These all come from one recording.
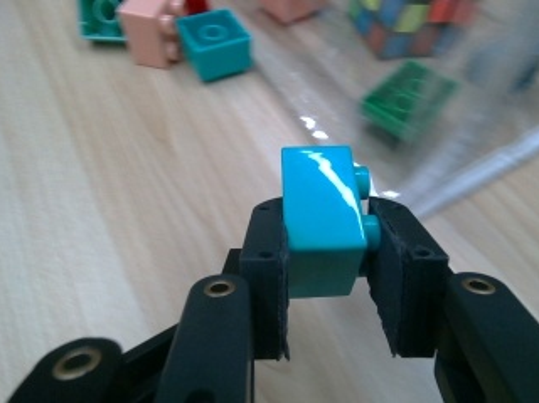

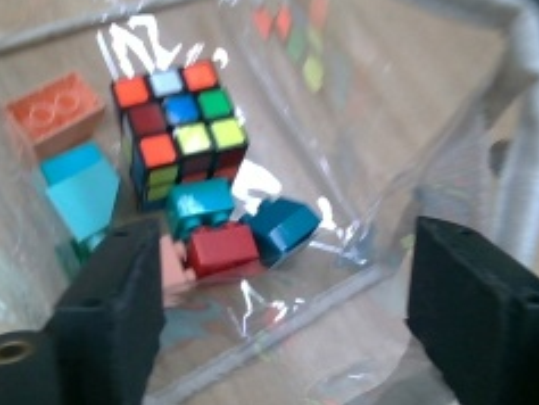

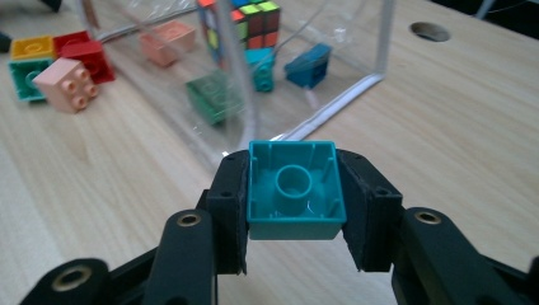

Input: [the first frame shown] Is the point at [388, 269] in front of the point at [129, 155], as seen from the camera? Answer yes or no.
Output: Yes.
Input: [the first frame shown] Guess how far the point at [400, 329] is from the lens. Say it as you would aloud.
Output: Seven centimetres.
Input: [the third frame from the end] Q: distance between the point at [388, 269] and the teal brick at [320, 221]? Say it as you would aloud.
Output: Two centimetres.
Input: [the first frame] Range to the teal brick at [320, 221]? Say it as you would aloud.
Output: Nine centimetres.
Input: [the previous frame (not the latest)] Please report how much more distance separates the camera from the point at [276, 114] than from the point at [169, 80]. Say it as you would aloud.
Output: Eight centimetres.
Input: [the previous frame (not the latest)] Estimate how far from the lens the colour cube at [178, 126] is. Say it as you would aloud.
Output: Twenty-five centimetres.
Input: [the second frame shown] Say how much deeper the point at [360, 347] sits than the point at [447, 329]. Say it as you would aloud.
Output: Nineteen centimetres.
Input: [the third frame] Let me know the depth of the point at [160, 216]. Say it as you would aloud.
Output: Eighteen centimetres.
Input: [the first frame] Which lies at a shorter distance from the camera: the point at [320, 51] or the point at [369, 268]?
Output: The point at [369, 268].
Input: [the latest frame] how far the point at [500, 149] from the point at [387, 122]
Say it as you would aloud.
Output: Nine centimetres.
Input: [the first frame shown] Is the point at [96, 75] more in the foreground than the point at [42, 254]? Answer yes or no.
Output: No.
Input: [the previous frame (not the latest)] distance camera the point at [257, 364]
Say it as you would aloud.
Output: Twenty-six centimetres.
